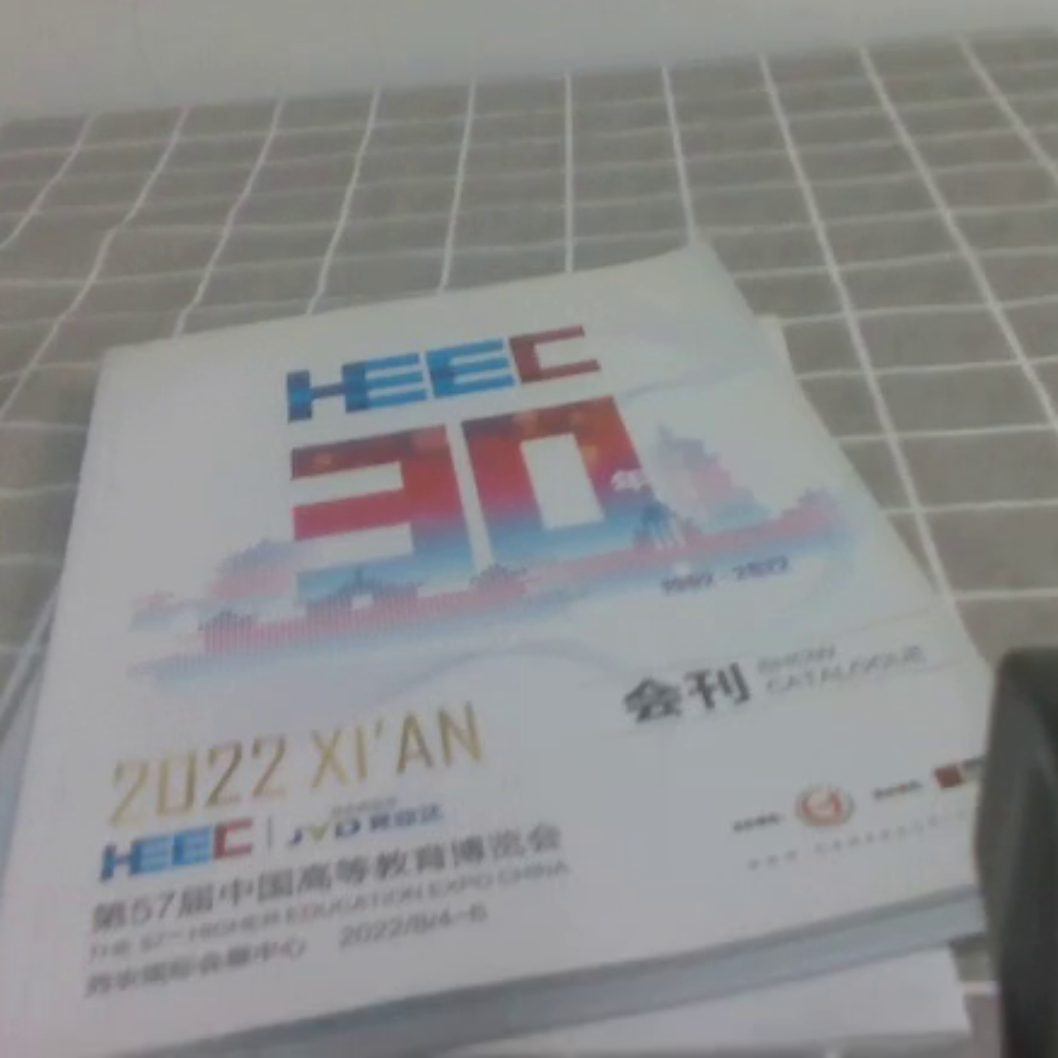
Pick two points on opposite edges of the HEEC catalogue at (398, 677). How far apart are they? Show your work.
Actual span: about 21.1 cm
Endpoints: (31, 741), (928, 586)
Span in pixels = sqrt((928 - 31)^2 + (741 - 586)^2) = 910 px
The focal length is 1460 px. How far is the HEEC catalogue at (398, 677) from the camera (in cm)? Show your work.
Depth = focal length * actual span / span in pixels = 1460 * 21.1 / 910 = 33.9 cm
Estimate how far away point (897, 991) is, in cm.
27.4
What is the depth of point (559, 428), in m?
0.424
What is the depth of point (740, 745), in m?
0.309
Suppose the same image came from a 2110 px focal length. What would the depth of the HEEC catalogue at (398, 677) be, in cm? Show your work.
Depth = focal length * actual span / span in pixels = 2110 * 21.1 / 910 = 48.9 cm
